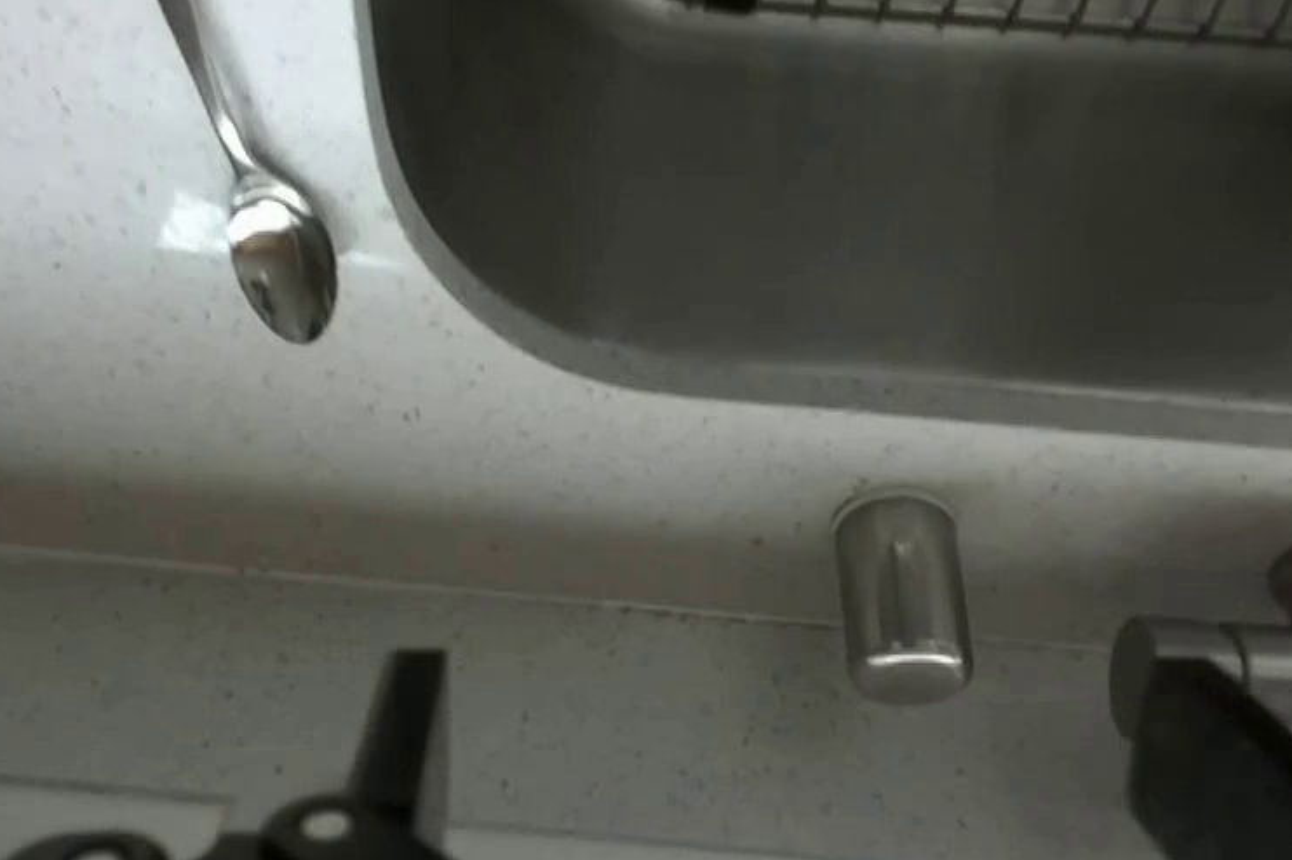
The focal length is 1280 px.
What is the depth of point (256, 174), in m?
0.373
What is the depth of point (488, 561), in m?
0.520
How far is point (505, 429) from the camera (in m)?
0.455
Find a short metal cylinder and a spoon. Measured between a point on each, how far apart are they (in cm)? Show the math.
Short metal cylinder: pixel (904, 604), depth: about 44.1 cm
Spoon: pixel (277, 234), depth: about 37.4 cm
Gap across the image: about 23.1 cm
Depth gap = 44.1 - 37.4 = 6.7 cm
Straight-line distance = sqrt(gap across the image^2 + depth gap^2) = sqrt(23.1^2 + 6.7^2) = 24.1 cm
